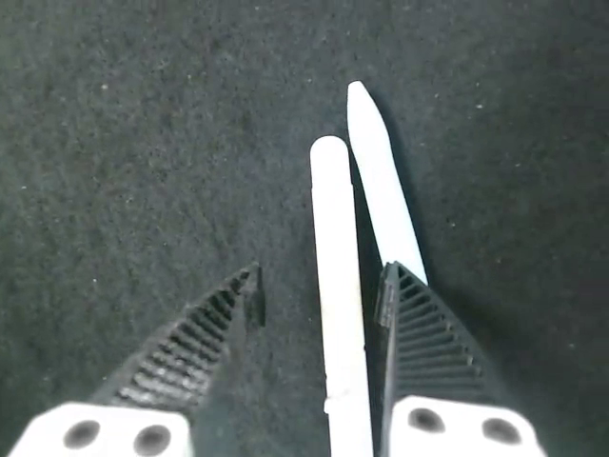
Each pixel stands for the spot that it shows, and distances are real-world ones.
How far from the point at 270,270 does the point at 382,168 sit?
0.048 meters

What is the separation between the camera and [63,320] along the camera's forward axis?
0.507ft

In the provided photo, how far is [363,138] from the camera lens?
13.4 centimetres

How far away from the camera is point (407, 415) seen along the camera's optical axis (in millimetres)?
76

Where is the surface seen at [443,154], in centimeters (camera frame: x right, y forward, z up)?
(4.4, 13.3, 2.2)

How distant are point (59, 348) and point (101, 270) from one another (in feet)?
0.106

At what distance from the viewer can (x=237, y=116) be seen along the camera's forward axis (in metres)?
0.144

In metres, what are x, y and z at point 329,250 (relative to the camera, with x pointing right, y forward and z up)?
(0.009, 0.134, -0.008)

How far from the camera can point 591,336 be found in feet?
0.410

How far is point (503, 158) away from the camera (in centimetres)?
13.0

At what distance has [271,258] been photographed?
0.142 m

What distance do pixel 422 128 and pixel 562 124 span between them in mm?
40

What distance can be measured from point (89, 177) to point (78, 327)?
5.3 cm

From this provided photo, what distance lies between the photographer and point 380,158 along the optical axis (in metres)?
0.132

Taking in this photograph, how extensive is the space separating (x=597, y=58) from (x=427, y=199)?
6.3 cm

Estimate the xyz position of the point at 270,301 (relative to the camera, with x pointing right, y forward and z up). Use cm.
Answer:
(-0.9, 14.2, -2.5)

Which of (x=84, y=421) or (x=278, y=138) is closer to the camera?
(x=84, y=421)

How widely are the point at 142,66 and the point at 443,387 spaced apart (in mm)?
136

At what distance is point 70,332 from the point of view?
0.154 m

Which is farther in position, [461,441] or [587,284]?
[587,284]
